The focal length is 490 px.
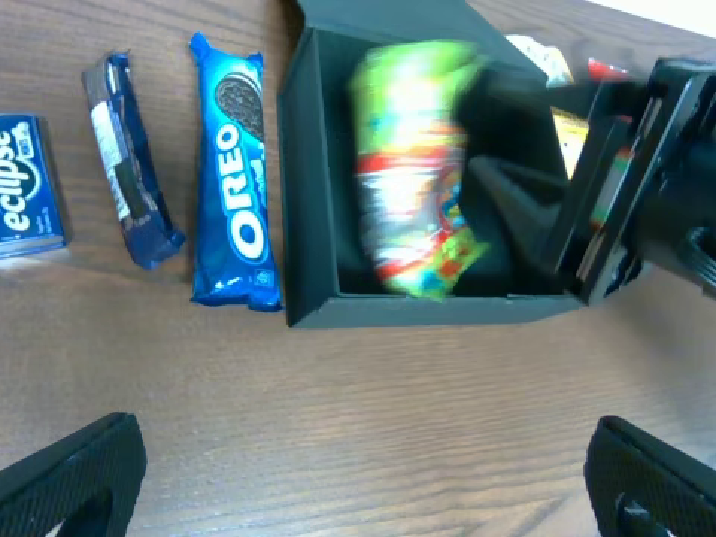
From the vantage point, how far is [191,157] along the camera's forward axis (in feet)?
1.09

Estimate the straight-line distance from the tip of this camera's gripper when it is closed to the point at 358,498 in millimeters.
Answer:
239

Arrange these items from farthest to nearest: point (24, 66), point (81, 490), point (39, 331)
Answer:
point (24, 66)
point (39, 331)
point (81, 490)

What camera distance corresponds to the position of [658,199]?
0.18 metres

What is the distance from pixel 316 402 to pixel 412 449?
0.247 feet

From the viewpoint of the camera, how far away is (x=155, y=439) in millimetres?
273

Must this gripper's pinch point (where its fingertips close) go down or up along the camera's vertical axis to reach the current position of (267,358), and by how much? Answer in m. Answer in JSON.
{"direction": "down", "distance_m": 0.024}

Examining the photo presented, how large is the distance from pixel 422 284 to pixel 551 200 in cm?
10.5

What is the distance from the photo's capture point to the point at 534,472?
36.2cm

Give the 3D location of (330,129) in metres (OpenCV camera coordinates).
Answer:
(-0.022, -0.110, 0.381)

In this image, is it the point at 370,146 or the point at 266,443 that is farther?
the point at 370,146

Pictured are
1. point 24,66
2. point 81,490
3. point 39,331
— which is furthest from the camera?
point 24,66

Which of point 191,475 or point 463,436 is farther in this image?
point 463,436

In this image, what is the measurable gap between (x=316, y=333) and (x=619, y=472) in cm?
25.7

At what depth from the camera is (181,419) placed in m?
0.28

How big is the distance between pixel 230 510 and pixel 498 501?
18.8 cm

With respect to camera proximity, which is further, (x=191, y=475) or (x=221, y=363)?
(x=221, y=363)

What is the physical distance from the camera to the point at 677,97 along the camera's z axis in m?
0.16

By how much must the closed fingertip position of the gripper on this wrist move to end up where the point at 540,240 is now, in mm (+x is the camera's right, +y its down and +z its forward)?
(85, -47, 127)

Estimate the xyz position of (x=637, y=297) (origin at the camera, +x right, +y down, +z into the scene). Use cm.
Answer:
(27.2, 2.8, 46.6)

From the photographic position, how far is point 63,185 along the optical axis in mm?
295

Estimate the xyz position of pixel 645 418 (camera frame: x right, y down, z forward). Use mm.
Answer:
(253, 132, 421)

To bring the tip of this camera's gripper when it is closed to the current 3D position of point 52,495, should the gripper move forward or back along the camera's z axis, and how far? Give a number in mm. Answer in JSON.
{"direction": "back", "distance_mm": 26}

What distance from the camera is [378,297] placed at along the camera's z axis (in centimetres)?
26.0

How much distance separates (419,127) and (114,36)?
0.735 feet

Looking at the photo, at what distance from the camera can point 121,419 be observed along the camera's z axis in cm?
9.0

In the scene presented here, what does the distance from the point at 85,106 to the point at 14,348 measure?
0.522 feet
